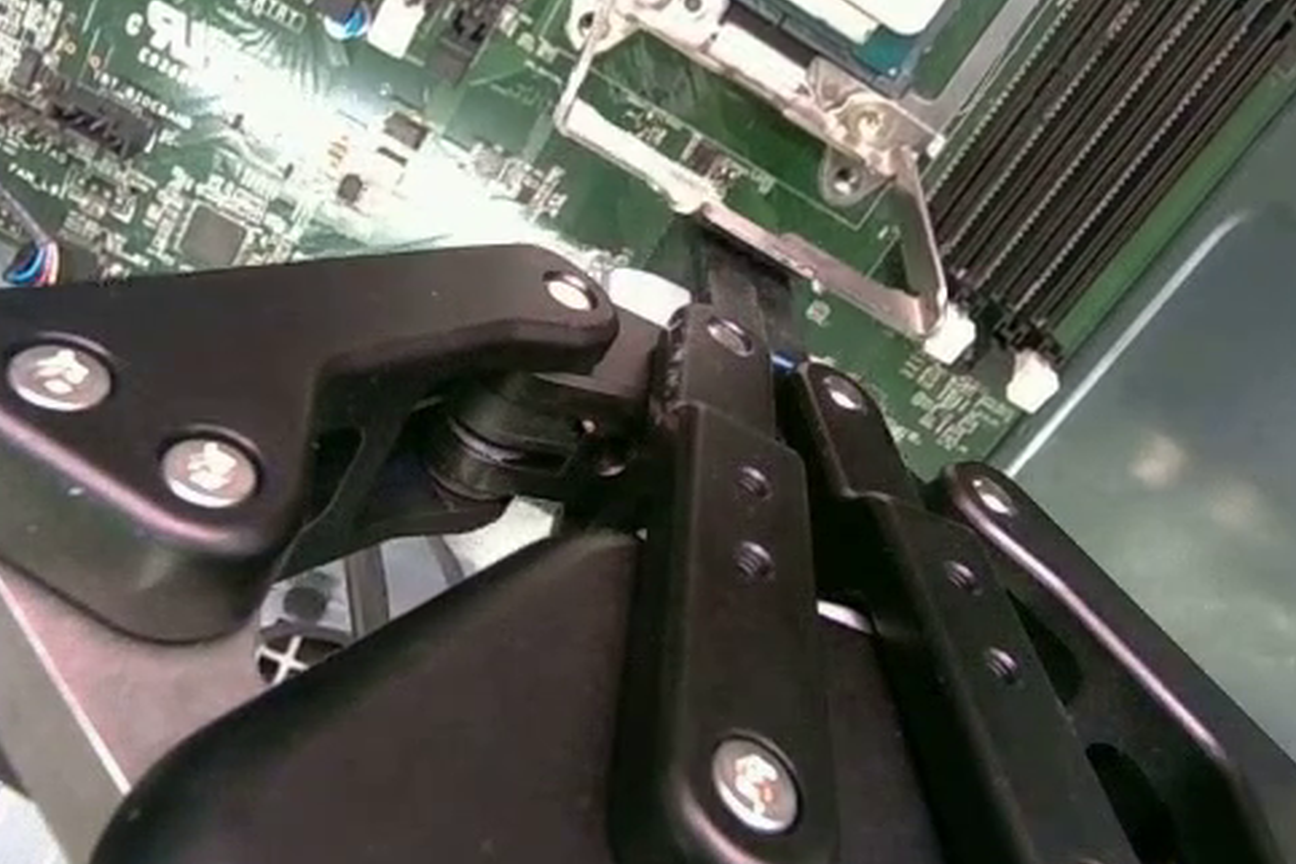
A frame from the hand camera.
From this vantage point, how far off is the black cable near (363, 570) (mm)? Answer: 186 millimeters
